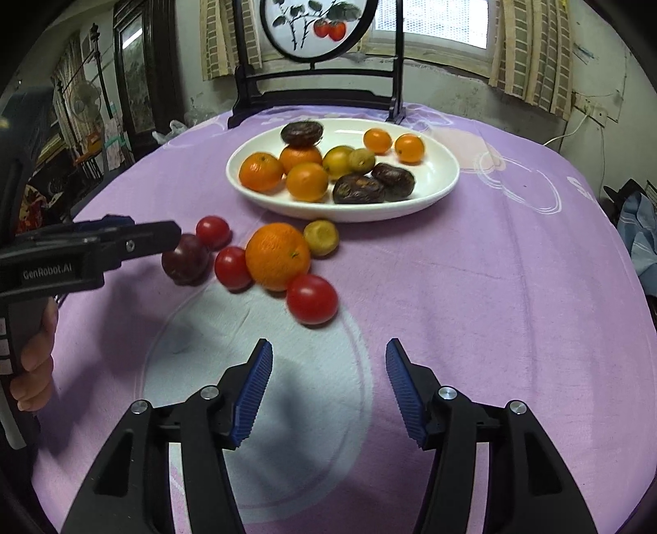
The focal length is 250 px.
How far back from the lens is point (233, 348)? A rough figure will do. about 149 mm
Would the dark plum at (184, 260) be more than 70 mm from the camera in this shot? yes
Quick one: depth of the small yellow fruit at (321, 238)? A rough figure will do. about 178 mm
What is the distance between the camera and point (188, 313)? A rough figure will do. about 165 mm
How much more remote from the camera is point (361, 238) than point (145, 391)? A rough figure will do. about 80 mm
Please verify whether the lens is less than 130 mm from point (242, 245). no
